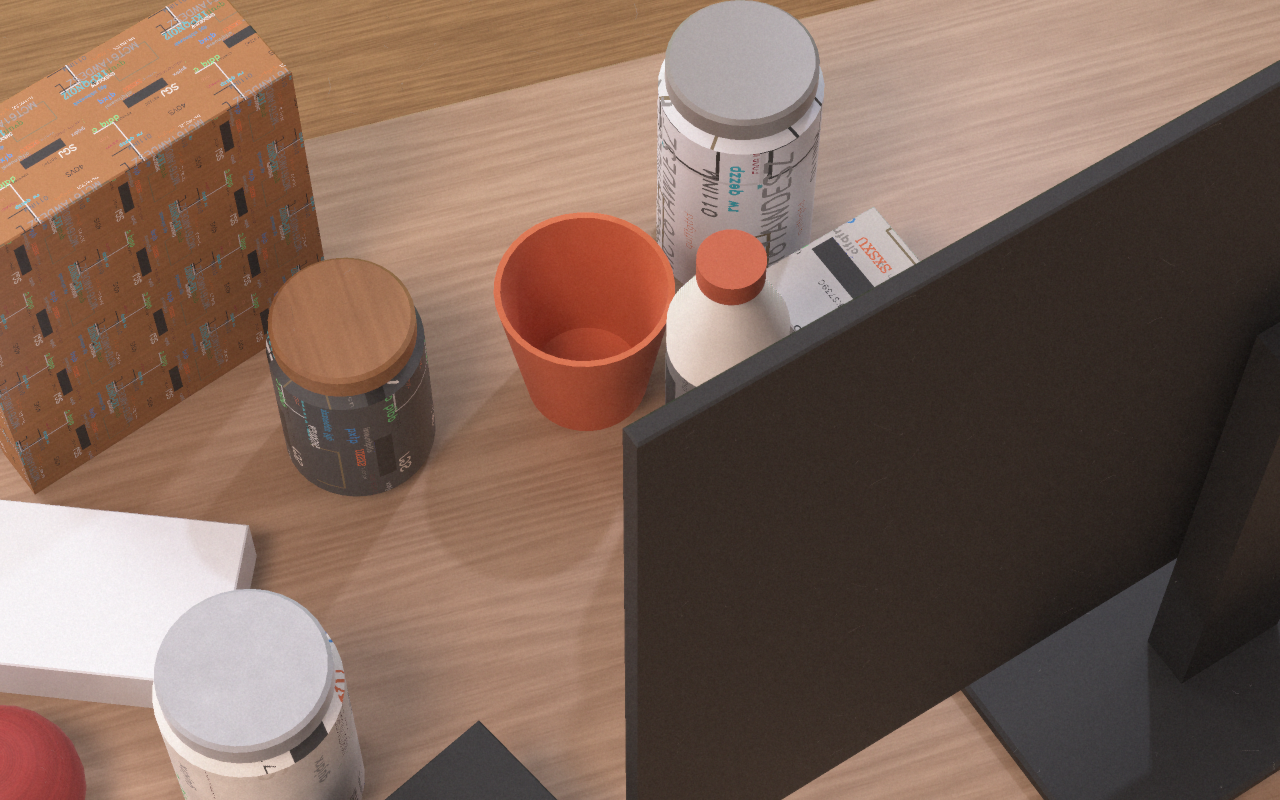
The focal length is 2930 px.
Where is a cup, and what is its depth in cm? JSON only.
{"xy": [584, 315], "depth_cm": 140.8}
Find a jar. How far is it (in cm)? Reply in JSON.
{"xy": [351, 376], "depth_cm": 128.1}
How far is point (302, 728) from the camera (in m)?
1.181
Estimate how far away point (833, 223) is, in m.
1.449
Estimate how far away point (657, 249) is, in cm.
134.5
